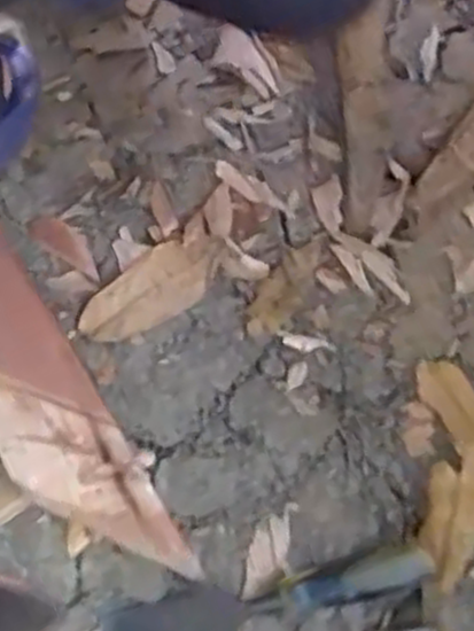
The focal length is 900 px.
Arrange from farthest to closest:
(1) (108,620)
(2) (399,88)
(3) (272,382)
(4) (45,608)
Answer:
1. (2) (399,88)
2. (3) (272,382)
3. (1) (108,620)
4. (4) (45,608)

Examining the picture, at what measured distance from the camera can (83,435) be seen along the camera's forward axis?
654 mm

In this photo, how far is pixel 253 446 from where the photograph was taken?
0.697 metres

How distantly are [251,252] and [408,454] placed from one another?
20.2cm

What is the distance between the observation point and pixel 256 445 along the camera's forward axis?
69.8 cm

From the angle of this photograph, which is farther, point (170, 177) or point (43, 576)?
point (170, 177)

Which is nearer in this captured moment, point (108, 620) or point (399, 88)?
point (108, 620)

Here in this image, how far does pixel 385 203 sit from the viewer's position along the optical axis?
74.7cm

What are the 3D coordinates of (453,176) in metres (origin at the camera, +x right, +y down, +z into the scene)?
(0.172, -0.111, 0.740)

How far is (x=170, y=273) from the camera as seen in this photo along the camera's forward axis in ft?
2.378

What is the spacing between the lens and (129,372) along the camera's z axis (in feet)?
2.333

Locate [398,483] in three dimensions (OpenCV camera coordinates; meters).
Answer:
(0.121, 0.128, 0.693)

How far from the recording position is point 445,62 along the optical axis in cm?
80.7

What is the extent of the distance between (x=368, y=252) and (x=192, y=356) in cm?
16.8

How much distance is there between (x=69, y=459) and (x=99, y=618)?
12.0cm

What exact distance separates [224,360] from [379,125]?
0.775ft

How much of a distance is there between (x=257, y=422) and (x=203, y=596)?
0.138 metres

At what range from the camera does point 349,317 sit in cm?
73.1

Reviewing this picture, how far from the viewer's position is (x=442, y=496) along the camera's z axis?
0.656 meters

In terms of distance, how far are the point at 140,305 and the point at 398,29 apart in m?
0.344

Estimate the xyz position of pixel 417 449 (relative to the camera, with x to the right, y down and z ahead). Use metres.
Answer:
(0.136, 0.103, 0.700)

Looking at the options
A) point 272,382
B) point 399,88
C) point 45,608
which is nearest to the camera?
point 45,608

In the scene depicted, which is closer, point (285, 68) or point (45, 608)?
point (45, 608)
